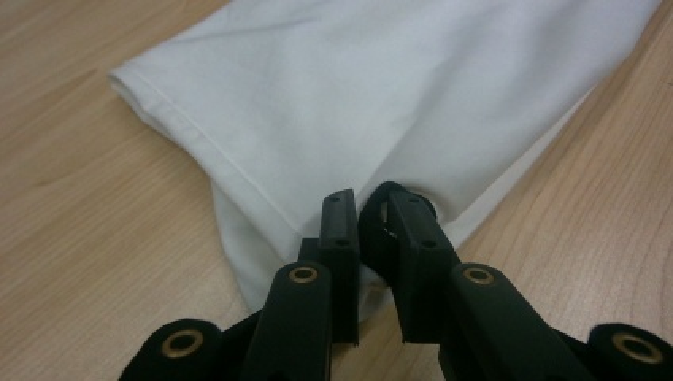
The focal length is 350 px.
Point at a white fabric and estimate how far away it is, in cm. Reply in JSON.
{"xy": [318, 97], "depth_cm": 13.2}
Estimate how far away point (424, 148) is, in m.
0.10
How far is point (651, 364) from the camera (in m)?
0.05
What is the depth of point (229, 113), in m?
0.13
